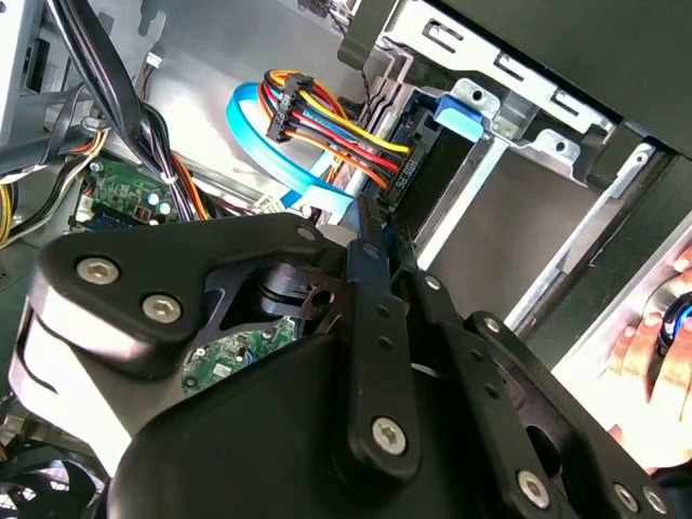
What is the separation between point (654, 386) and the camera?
0.346 m

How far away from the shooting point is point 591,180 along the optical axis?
146mm

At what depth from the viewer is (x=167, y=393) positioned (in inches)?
2.71

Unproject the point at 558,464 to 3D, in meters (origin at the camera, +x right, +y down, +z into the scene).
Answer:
(0.045, 0.044, 0.090)

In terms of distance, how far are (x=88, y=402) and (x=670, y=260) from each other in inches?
16.54

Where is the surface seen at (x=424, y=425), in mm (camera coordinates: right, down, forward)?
(15, 31, 79)

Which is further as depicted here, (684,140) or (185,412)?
(684,140)

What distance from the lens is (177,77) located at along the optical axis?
28.4cm

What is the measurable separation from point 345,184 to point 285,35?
150 mm

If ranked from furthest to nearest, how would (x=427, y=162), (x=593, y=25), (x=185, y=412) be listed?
1. (x=427, y=162)
2. (x=593, y=25)
3. (x=185, y=412)

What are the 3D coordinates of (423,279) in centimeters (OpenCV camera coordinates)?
(2.3, 0.7, 12.5)

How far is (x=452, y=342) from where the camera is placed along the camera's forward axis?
0.313 feet

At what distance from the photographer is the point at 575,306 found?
0.520ft

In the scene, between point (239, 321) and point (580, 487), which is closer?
point (580, 487)

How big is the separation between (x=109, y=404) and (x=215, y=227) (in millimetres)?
45

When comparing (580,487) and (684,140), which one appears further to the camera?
(684,140)

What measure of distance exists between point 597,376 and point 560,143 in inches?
13.03

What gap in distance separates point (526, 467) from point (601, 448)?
1.20 inches

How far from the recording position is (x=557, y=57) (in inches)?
4.93

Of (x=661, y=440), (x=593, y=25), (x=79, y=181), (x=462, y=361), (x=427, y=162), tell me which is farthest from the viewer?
(x=661, y=440)

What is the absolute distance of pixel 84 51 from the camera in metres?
0.166

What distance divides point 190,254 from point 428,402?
56 mm

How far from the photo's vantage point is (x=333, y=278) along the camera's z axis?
0.113 m
